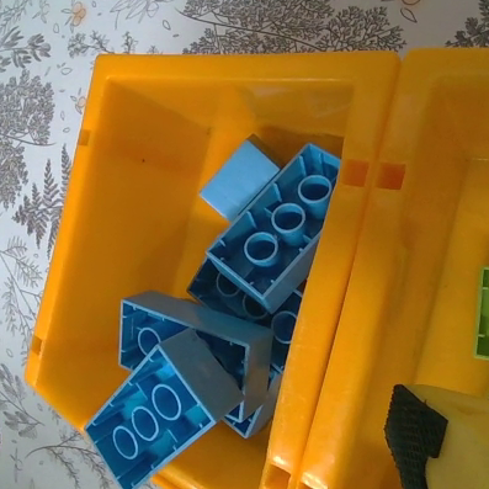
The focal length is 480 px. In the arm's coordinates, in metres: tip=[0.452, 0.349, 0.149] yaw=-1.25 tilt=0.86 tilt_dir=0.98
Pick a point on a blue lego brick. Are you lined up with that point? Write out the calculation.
Blue lego brick: pixel (177, 393)
Where the gripper would land if lowered straight down: (298, 383)
Offset right in the picture ~ -0.046 m
Offset up in the picture ~ -0.007 m
Picture right, in the arm's axes = (cos(yaw), sin(yaw)) = (cos(-1.25), sin(-1.25)) = (0.315, -0.949)
Picture up, in the arm's axes = (-sin(yaw), cos(yaw)) = (0.949, 0.315)
Move = offset right * picture right + offset up * picture up = -0.046 * (0.315, -0.949) + (-0.007) * (0.949, 0.315) = (-0.021, 0.041) m
Target = tip + move = (0.452, 0.349) + (-0.021, 0.041) = (0.431, 0.390) m
Length of the move = sqrt((-0.021)**2 + 0.041**2) = 0.046 m
Lined up (within 0.02 m)? 0.046 >= 0.02, so no
